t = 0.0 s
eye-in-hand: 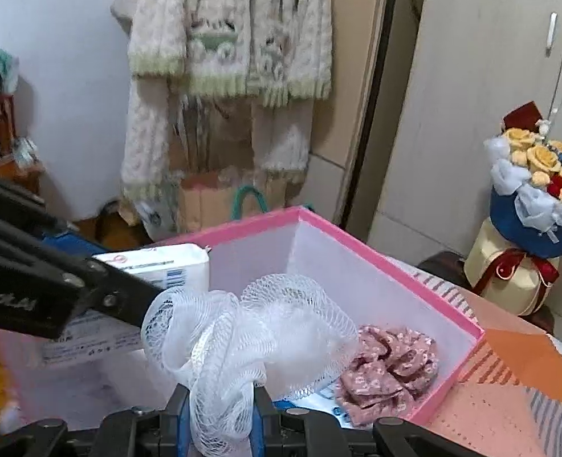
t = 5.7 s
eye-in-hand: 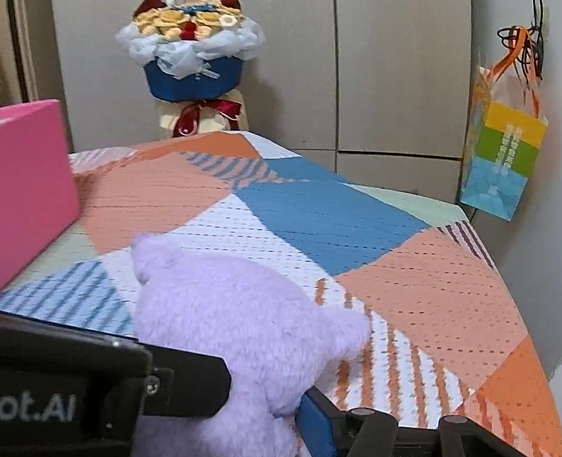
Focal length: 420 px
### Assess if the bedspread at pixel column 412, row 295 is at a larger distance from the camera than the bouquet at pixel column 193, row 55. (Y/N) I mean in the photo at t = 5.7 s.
N

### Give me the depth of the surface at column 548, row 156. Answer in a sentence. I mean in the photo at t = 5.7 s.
The surface at column 548, row 156 sits 63.3 centimetres from the camera.

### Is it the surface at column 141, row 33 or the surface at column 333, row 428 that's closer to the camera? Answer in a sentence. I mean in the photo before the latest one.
Checking the surface at column 141, row 33 against the surface at column 333, row 428, the one with less depth is the surface at column 333, row 428.

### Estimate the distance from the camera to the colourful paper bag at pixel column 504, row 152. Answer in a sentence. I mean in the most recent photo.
The camera is separated from the colourful paper bag at pixel column 504, row 152 by 63.2 centimetres.

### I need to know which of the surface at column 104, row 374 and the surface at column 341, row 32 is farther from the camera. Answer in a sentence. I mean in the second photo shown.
As for the surface at column 104, row 374 and the surface at column 341, row 32, the farther away is the surface at column 341, row 32.

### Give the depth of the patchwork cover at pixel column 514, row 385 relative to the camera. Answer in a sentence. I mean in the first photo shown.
The z-distance from the camera to the patchwork cover at pixel column 514, row 385 is 36.4 centimetres.

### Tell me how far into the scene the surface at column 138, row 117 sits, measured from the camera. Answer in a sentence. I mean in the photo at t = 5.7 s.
The distance between the lens and the surface at column 138, row 117 is 104.2 centimetres.

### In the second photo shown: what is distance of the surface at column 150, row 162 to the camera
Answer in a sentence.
The distance between the camera and the surface at column 150, row 162 comes out to 40.1 centimetres.

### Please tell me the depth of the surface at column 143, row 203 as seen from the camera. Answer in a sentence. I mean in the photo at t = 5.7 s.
In camera coordinates, the surface at column 143, row 203 has a depth of 35.8 centimetres.

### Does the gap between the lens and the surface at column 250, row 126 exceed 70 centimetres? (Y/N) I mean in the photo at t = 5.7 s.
Y

